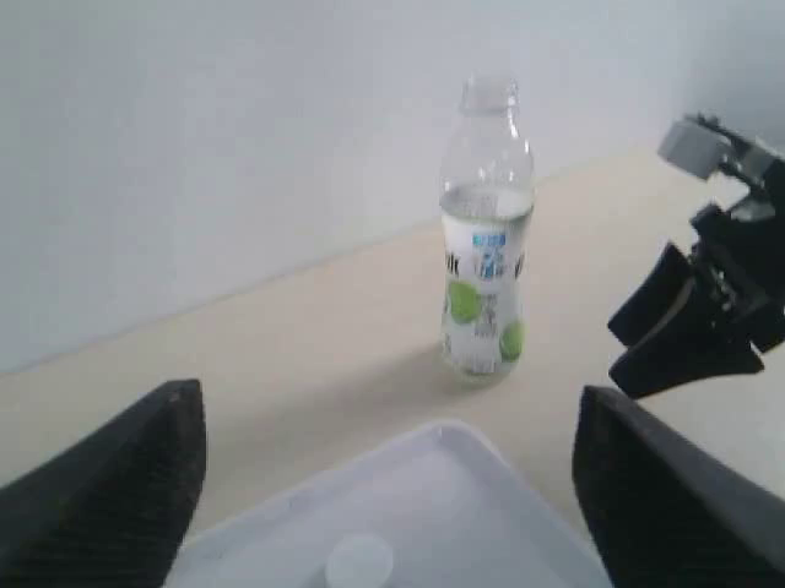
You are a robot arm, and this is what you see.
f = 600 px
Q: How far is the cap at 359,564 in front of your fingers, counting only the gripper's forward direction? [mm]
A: I'd say 160 millimetres.
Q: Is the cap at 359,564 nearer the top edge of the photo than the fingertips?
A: No.
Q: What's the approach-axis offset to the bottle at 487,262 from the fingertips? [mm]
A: Around 262 millimetres to go.
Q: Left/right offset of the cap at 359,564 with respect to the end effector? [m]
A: That's 0.018 metres left.
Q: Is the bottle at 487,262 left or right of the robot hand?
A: Looks like right.
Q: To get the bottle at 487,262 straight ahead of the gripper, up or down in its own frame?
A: It's down.
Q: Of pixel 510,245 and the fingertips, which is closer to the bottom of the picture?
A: The fingertips are nearer the bottom of the picture than pixel 510,245.
